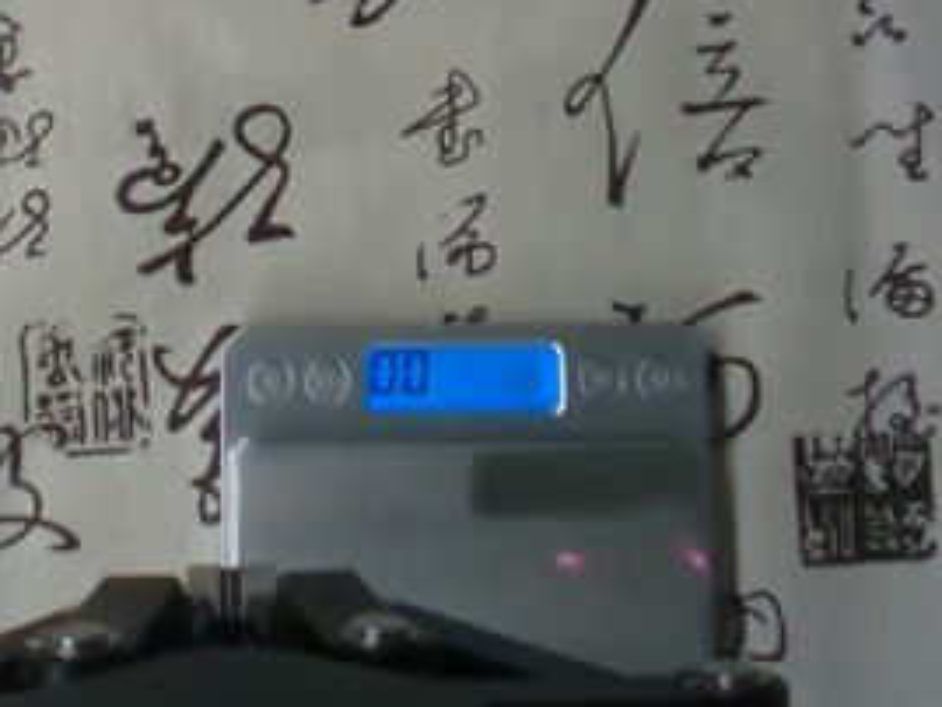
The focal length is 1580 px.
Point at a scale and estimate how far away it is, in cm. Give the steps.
Pixel: (471, 463)
Opposite edges: (229, 500), (709, 500)
Size in pixels = 709 - 229 = 480 px
Actual size ≈ 10.1 cm
Distance = focal length * actual size / size in pixels = 1580 * 10.1 / 480 = 33.2 cm
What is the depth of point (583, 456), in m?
0.335
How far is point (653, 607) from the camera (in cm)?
33.3
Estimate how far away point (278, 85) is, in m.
0.348
